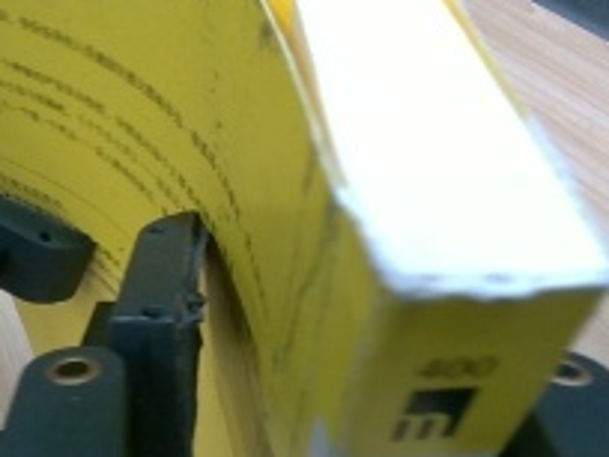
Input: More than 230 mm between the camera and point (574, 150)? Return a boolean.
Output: true
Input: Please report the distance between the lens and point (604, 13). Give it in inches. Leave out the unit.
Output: 61.0
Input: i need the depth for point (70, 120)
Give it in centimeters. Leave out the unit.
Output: 13.6
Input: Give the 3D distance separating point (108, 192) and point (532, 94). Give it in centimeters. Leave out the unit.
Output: 35.0
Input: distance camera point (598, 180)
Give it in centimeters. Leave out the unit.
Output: 37.6
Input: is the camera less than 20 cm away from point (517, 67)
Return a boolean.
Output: false
